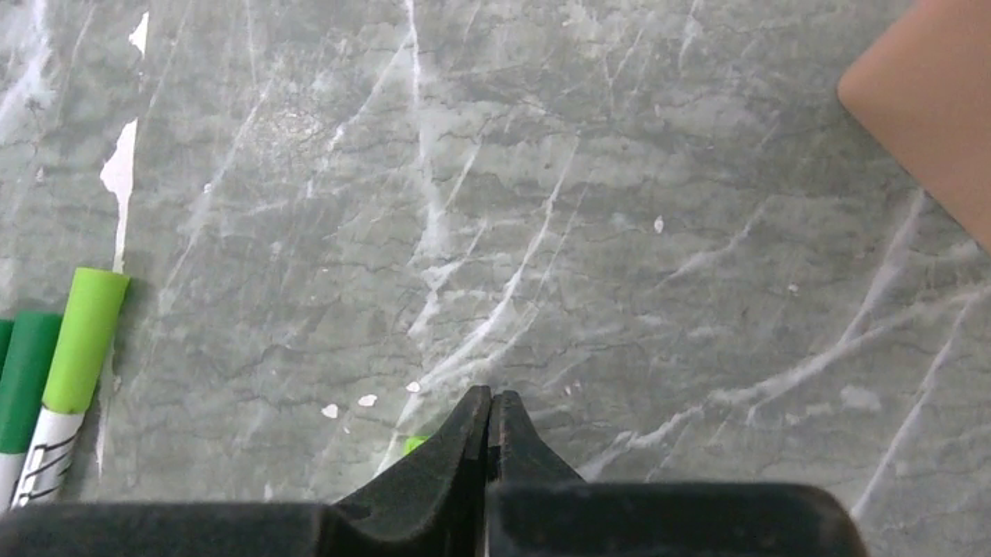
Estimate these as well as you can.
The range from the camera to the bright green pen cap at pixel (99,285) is 16.0 centimeters.
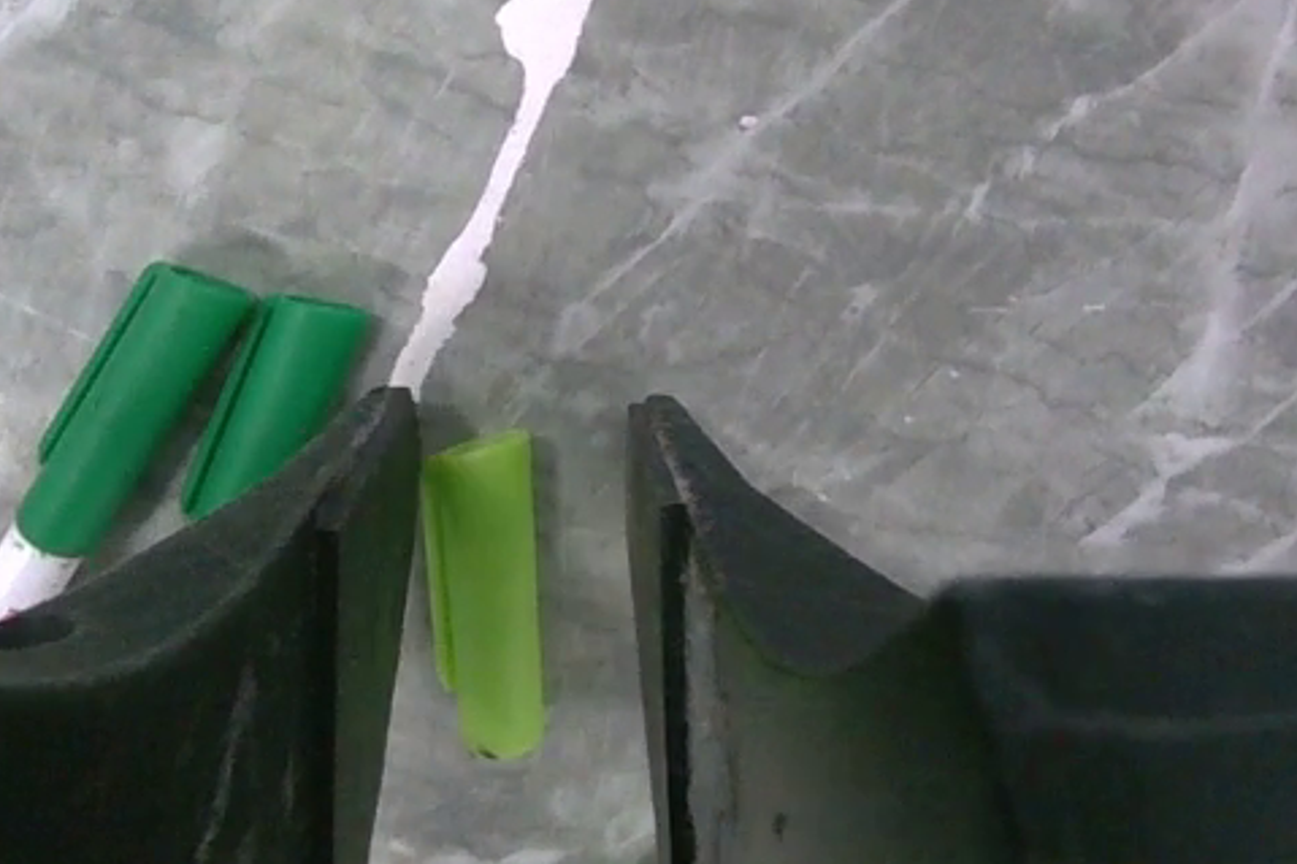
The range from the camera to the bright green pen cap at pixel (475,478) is 14.9 centimeters.
